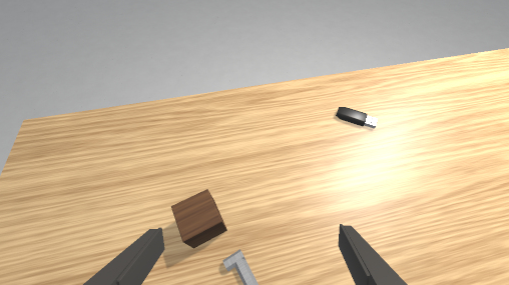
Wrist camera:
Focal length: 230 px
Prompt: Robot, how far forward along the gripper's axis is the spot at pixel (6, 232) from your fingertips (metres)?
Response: Approximately 0.068 m

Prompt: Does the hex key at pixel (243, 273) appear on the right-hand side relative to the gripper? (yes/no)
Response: No

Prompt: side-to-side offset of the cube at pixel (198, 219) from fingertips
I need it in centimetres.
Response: 4.3 cm to the left

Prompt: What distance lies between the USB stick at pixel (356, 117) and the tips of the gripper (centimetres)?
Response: Approximately 18.4 cm

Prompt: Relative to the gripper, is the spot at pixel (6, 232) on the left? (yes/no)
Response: Yes

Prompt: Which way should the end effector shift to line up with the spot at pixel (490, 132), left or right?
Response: Right

